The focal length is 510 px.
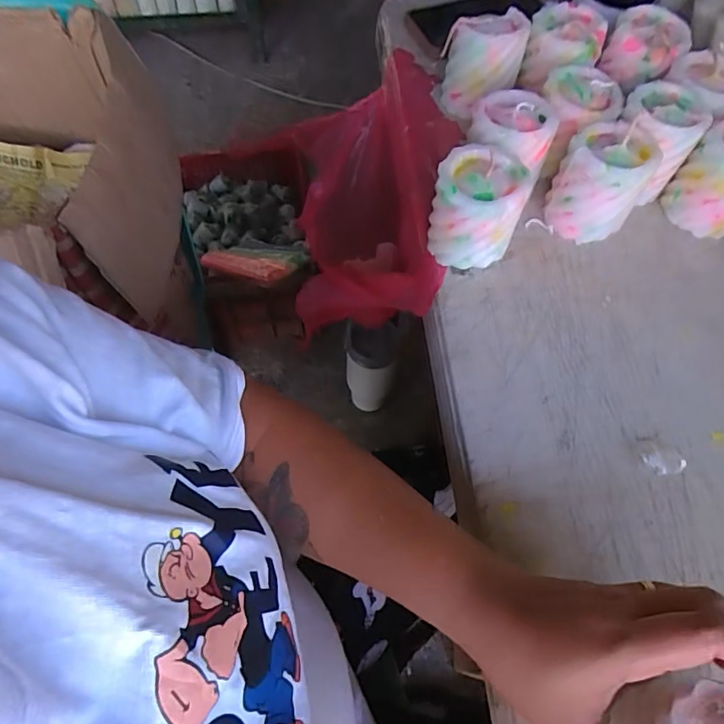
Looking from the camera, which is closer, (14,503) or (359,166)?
(14,503)

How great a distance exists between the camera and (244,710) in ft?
0.684

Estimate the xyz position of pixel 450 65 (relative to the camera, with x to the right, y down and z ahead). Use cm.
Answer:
(8.5, -28.4, 51.7)

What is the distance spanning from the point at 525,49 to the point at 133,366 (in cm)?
47.1

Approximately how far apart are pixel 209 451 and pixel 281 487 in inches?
2.14

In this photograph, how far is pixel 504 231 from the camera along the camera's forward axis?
414mm

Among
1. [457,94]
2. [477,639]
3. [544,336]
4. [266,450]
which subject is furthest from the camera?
[457,94]

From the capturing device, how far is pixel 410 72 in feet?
1.919

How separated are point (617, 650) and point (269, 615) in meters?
0.157

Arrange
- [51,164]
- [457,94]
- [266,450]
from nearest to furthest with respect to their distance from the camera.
[266,450] → [457,94] → [51,164]

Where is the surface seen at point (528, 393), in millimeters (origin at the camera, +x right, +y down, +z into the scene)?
(123, 24, 382)

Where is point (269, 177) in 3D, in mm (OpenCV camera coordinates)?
(-215, -421, 1210)

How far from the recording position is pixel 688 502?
34.9cm

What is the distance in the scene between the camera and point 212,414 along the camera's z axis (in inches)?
11.30

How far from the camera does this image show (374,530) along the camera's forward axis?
28.8cm

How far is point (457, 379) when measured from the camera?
1.278 ft

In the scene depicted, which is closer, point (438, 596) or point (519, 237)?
point (438, 596)

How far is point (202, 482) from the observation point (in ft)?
0.807

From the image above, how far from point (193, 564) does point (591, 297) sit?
14.35 inches

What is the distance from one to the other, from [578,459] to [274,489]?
21.0cm

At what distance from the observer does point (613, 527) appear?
336mm

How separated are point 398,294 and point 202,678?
352 mm
